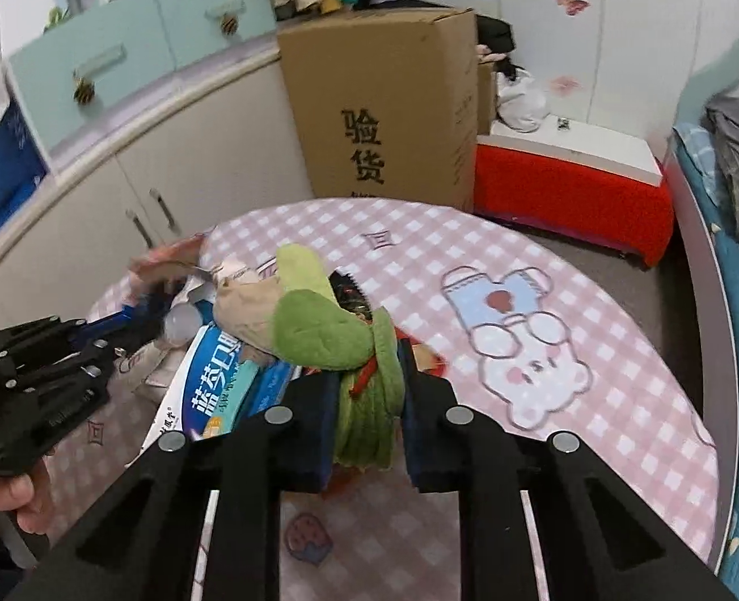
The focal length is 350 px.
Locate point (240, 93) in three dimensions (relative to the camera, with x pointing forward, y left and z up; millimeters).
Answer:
(696, 316, 489)

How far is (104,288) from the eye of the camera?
56.8 centimetres

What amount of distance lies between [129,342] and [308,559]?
0.158 metres

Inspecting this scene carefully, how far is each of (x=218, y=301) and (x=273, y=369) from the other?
0.055 m

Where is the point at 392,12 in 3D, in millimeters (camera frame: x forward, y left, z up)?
(667, -61, 728)

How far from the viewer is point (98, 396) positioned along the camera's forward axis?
0.393 feet

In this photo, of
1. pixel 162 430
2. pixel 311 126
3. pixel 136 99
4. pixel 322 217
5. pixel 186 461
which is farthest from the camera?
pixel 311 126

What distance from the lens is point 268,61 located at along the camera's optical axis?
0.721 meters

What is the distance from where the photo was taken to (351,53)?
0.640m

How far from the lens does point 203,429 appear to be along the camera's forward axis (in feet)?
0.540

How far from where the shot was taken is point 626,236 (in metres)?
0.987

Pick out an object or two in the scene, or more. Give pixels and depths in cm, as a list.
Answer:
- green plush sprout toy [322,332]: 10.2 cm

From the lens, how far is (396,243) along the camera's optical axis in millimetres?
297

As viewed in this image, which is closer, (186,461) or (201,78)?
(186,461)

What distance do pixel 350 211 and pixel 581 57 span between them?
1.241 meters

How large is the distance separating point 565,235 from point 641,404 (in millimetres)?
1156

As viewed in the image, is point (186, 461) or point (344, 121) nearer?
point (186, 461)

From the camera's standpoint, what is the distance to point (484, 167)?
42.53 inches
